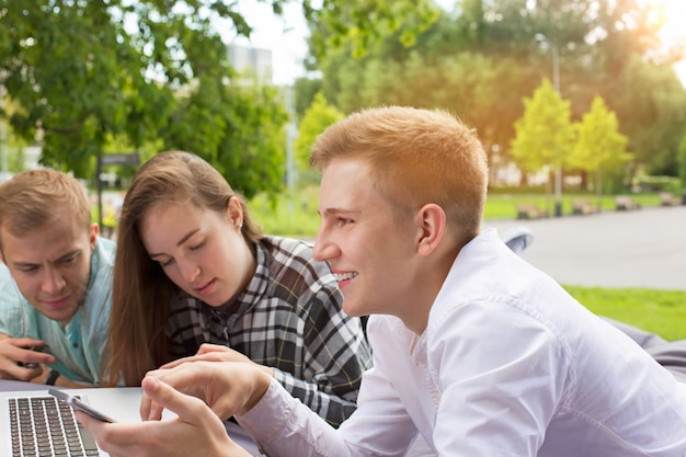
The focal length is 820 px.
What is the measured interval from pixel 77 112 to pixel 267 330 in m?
1.95

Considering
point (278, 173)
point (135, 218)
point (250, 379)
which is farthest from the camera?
point (278, 173)

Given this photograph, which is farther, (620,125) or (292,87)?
(292,87)

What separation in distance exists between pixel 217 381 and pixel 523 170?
251 inches

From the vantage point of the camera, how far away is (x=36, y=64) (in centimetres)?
325

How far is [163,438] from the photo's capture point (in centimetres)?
83

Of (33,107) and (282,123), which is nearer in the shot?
(33,107)

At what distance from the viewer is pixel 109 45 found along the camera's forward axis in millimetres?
3244

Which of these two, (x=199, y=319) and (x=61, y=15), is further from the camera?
(x=61, y=15)

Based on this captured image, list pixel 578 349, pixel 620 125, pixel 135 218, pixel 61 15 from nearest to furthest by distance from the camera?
1. pixel 578 349
2. pixel 135 218
3. pixel 61 15
4. pixel 620 125

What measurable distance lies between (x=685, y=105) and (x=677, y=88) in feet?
0.46

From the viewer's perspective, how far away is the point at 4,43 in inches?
116

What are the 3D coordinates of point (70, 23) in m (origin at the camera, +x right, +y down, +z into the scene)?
(-1.04, -0.78, 3.14)

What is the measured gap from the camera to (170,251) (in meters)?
1.43

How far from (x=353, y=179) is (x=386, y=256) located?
99 mm

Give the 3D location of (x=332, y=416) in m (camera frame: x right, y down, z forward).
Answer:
(-0.02, 0.31, 1.35)

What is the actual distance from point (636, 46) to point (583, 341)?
5.58 meters

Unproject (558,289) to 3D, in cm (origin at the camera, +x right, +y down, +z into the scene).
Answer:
(23, 7, 90)

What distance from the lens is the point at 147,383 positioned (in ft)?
2.68

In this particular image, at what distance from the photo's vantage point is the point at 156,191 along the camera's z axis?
1435 mm

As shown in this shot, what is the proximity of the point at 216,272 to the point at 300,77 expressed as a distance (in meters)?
7.76

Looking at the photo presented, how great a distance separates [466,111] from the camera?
7.41m

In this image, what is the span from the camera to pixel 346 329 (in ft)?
4.66
